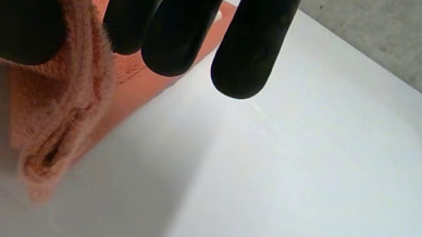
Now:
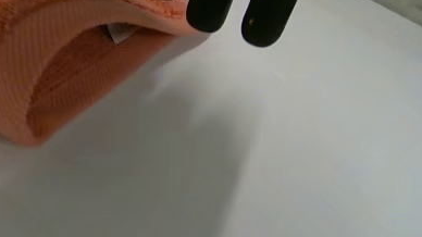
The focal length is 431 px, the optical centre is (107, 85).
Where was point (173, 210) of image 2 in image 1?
[161, 225]
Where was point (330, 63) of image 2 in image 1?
[300, 97]
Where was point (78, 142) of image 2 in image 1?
[81, 158]
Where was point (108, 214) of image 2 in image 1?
[106, 226]
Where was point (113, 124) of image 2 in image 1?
[111, 143]
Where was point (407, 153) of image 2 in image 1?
[361, 187]
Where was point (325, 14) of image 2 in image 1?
[299, 49]
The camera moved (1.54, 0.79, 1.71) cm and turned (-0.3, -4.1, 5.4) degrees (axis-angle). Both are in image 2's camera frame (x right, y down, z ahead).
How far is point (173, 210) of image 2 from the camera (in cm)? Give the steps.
In image 1: (161, 225)
Lens distortion: small
Corrected for the turn = (161, 225) rotated by (0.3, 4.1, -5.4) degrees = (206, 217)
Shift in x = 206 - 173 = 33 px
Pixels from centre = 206 - 107 = 99 px
Depth = (focal length * move right - pixels from centre * move ahead) / shift = (431 * 1.54 - 99 * 1.71) / 33 = (663.74 - 169.29) / 33 = 494.45 / 33 = 15.0 cm
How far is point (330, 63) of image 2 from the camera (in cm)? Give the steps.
In image 1: (300, 97)
Lens distortion: small
Corrected for the turn = (300, 97) rotated by (0.3, 4.1, -5.4) degrees = (338, 75)
Shift in y = 75 - 63 = 12 px
Pixels from centre = 75 - 85 = -10 px
Depth = (focal length * move down - pixels from centre * move ahead) / shift = (431 * 0.79 - (-10) * 1.71) / 12 = (340.49 - (-17.1)) / 12 = 357.59 / 12 = 29.8 cm
